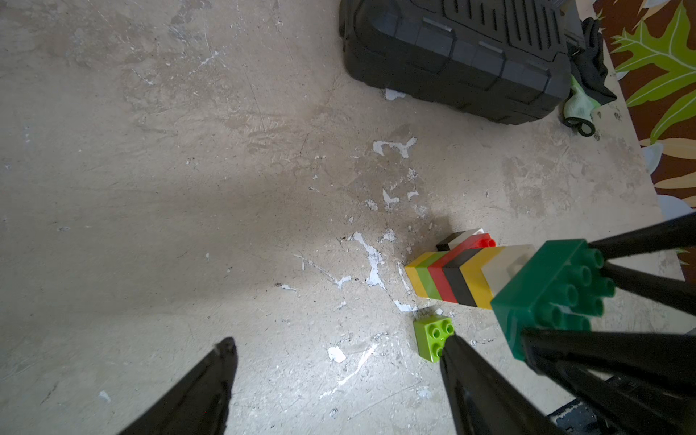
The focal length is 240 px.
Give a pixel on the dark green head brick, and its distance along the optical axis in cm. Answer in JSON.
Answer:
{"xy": [545, 294], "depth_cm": 11.0}

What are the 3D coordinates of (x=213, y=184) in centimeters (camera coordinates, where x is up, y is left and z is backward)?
(2.3, 11.4, -21.2)

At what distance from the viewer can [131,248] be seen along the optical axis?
0.184 m

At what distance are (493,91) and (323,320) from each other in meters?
0.291

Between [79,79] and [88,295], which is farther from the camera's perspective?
[79,79]

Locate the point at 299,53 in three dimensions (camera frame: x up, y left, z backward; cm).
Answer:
(16.0, 5.0, -26.3)

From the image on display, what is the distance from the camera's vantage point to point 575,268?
0.388ft

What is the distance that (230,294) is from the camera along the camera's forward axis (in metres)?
0.200

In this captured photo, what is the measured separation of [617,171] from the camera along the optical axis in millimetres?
429

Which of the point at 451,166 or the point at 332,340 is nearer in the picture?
the point at 332,340

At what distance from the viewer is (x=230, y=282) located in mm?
202

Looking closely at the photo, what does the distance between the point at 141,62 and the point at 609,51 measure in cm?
87.1

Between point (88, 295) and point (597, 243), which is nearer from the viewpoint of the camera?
point (597, 243)

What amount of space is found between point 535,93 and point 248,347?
0.384 meters

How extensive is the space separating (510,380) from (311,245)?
26.7 centimetres

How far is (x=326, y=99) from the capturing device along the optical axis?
0.864ft

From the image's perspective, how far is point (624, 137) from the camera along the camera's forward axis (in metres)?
0.461

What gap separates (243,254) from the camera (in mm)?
209
